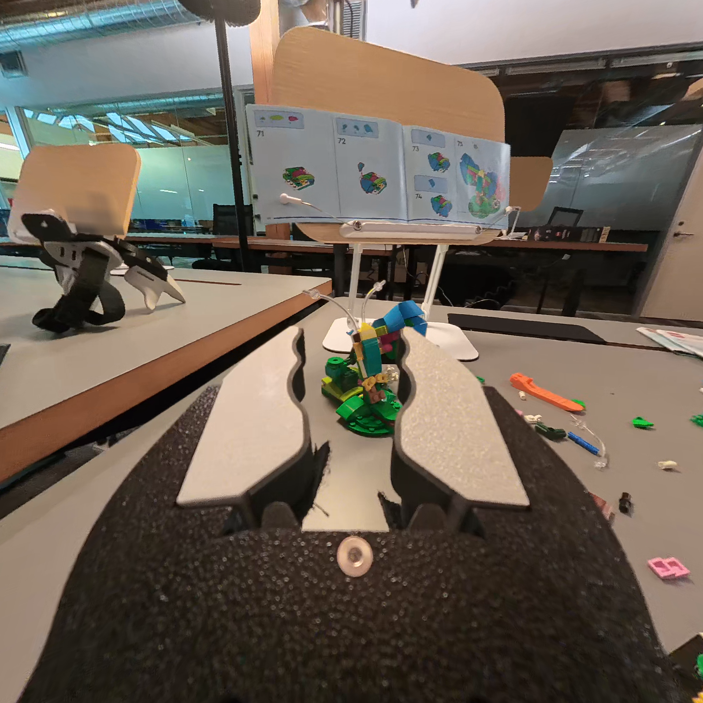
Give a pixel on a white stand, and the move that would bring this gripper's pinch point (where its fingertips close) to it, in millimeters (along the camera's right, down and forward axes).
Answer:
[453, 342], offset (159, -5, 319)

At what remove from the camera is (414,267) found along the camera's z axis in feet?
6.42

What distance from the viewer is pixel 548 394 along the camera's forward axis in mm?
317

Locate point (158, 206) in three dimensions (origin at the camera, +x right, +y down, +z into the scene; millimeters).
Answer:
(-2858, -2152, 4373)

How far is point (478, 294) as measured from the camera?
170.5 cm

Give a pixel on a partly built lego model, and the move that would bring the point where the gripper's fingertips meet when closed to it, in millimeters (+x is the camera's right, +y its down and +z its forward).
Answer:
(363,380), offset (10, 36, 125)

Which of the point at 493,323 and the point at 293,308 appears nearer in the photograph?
the point at 293,308

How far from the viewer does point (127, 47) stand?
3.58m

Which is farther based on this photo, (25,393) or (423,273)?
(423,273)

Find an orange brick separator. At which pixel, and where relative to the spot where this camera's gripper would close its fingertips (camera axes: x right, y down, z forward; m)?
(544, 391), offset (0.210, 0.053, 0.178)

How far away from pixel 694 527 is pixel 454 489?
23.9 cm

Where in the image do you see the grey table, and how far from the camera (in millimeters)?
[344,494], 197 millimeters

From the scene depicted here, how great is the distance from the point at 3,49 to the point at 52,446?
238.45 inches

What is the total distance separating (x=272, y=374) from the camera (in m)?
0.10

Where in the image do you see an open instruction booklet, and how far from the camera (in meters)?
(376, 171), 0.377 meters

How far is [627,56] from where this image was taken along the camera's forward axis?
107.71 inches

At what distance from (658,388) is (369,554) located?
47.0cm

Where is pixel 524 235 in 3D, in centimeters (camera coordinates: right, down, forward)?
(107.0, -71.8, 182.8)

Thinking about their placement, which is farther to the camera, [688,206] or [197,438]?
[688,206]

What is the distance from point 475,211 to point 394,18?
403.7cm

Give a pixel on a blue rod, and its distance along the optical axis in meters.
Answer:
(582, 443), 0.248 meters

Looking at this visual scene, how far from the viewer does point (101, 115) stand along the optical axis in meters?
4.25

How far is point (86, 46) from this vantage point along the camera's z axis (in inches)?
144.64
